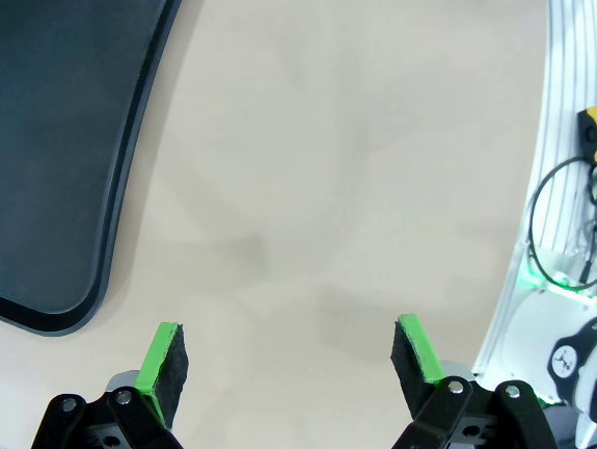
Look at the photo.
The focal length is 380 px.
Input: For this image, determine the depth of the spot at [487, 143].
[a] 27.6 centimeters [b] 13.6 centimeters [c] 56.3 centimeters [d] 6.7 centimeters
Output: a
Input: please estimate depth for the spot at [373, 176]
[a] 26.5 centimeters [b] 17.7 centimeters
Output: a
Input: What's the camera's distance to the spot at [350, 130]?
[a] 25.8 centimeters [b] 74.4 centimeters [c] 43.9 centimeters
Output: a
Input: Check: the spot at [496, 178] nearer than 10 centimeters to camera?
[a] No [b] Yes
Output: a
